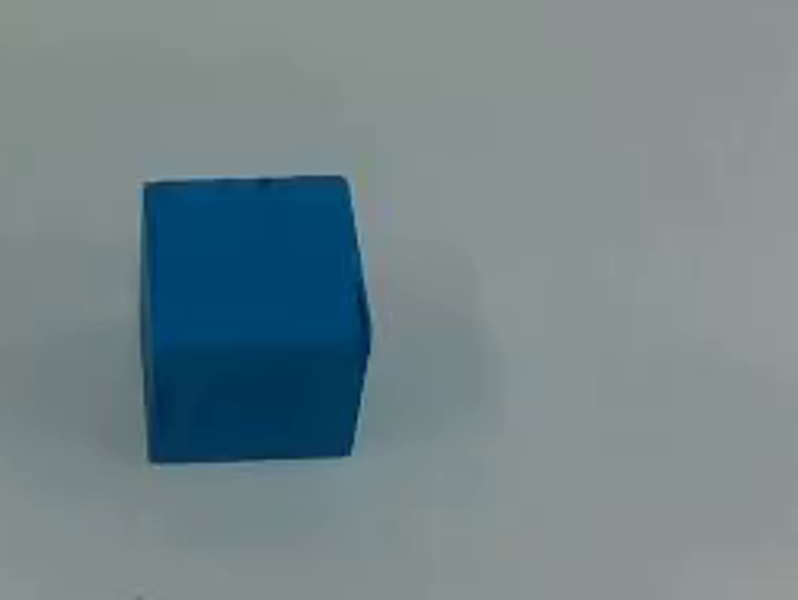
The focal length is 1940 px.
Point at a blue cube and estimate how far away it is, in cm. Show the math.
Position in the image: (253, 320)
Opposite edges: (256, 177), (256, 461)
Size in pixels = 461 - 177 = 284 px
Physical size ≈ 6.8 cm
Distance from the camera = focal length · physical size / size in pixels = 1940 · 6.8 / 284 = 46.5 cm
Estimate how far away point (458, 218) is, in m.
0.523
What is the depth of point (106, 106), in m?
0.549
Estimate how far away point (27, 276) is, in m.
0.508
